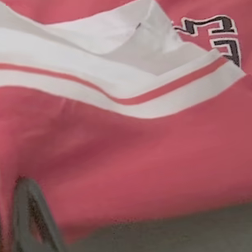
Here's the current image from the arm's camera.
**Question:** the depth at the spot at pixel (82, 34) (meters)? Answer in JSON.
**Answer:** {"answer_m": 0.226}

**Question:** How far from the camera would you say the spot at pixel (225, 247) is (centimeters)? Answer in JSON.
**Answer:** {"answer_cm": 16.9}

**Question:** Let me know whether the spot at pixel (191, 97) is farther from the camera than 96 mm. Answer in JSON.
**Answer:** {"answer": true}

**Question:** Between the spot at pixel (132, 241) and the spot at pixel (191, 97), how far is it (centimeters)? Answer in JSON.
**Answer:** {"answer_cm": 7.6}

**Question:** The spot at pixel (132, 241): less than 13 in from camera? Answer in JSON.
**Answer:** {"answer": true}

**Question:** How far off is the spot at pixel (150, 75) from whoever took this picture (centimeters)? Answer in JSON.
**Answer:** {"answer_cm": 20.2}

